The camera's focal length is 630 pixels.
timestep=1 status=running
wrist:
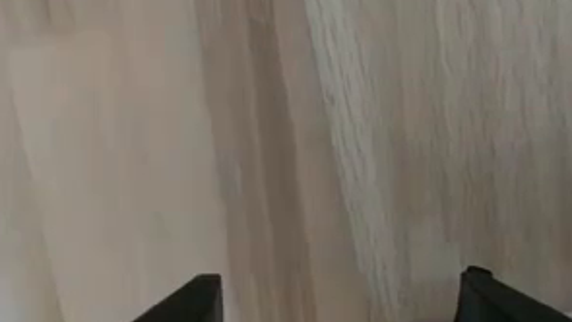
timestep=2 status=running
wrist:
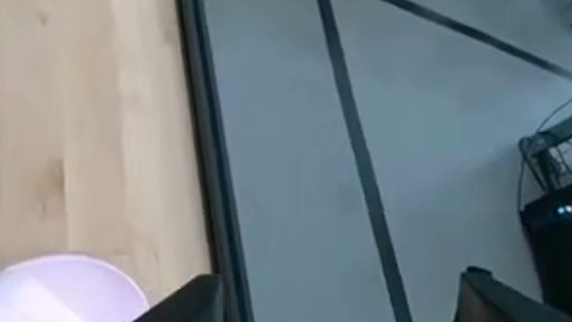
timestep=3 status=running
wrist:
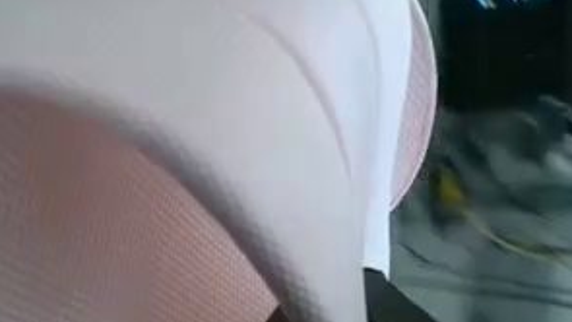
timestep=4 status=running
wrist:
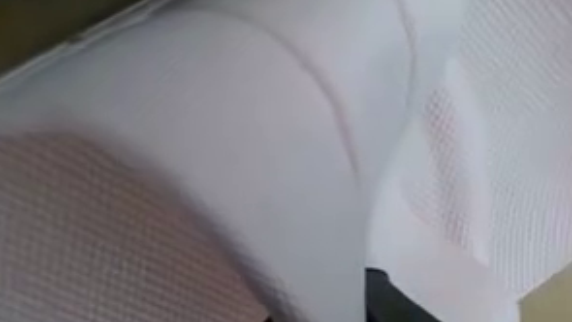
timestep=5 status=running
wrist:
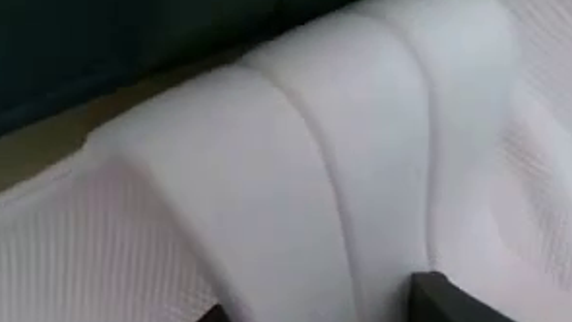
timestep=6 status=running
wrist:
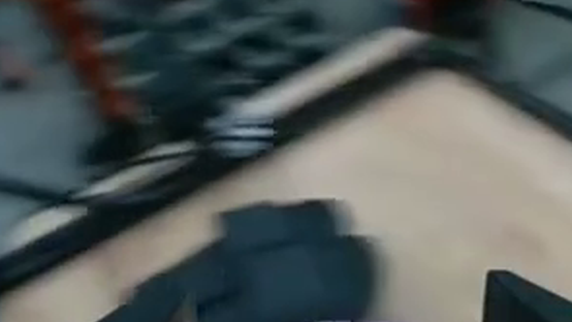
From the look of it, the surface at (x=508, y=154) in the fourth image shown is 0.201 m from the camera.
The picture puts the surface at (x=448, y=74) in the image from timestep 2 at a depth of 2.632 m.
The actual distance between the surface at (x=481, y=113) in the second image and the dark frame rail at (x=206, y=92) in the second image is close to 2.270 m.
